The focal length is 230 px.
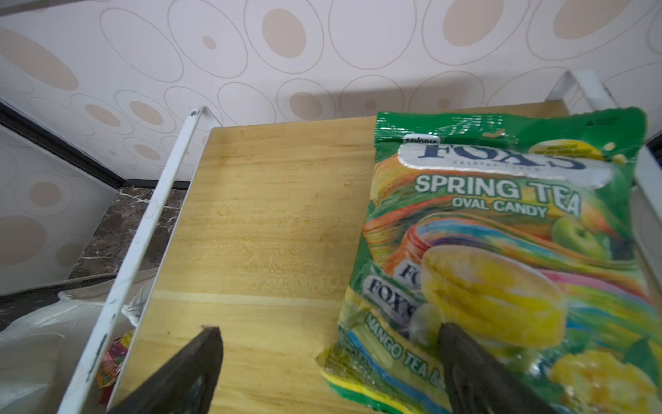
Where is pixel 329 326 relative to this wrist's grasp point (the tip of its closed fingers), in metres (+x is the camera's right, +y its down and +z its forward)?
(0.000, 0.013, 0.036)

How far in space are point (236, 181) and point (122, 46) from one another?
352 mm

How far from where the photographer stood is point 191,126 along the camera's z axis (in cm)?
18.7

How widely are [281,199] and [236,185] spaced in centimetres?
4.2

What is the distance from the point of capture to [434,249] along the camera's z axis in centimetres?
10.2

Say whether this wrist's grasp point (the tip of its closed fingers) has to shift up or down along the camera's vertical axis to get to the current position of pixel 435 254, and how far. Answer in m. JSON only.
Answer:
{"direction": "up", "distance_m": 0.030}

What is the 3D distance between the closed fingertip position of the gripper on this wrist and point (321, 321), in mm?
40

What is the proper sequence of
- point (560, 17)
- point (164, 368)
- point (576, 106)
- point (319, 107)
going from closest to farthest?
point (164, 368), point (576, 106), point (560, 17), point (319, 107)

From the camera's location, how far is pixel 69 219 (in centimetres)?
62.4

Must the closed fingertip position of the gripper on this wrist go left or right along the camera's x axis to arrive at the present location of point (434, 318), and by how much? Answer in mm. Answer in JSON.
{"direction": "right", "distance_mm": 43}

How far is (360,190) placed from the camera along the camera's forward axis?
164mm

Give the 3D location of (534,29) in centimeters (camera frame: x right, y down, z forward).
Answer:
(22.5, -18.3, 25.5)

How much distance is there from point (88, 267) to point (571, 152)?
884 mm

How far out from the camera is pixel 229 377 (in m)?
0.128

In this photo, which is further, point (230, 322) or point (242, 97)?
point (242, 97)

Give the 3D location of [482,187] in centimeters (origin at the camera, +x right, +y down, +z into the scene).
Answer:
(7.2, -0.8, 11.1)

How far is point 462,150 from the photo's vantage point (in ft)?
0.410

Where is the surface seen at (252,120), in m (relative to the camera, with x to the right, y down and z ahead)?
(-0.151, -0.153, 0.447)

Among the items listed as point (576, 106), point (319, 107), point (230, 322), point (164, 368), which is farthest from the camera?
point (319, 107)

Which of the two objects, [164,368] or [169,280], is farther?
[169,280]

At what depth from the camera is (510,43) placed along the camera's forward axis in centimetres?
27.0

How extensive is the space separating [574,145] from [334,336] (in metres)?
0.159

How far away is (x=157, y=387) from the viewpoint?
62 millimetres

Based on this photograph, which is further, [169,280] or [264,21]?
[264,21]

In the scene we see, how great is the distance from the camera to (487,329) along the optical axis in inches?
3.48

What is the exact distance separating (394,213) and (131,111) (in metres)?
0.588

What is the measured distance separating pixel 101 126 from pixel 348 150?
639mm
